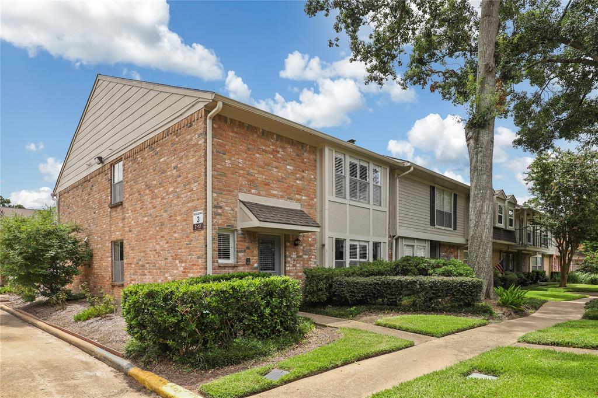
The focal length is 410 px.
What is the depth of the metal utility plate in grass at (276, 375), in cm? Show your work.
Endpoints: (264, 377), (288, 372)
Real span ≈ 34.4 cm
Span in the image = √((288 - 264)² + (377 - 372)²) = 25 px
Depth = focal length · real span / span in the image = 410 · 34.4 / 25 = 564.2 cm
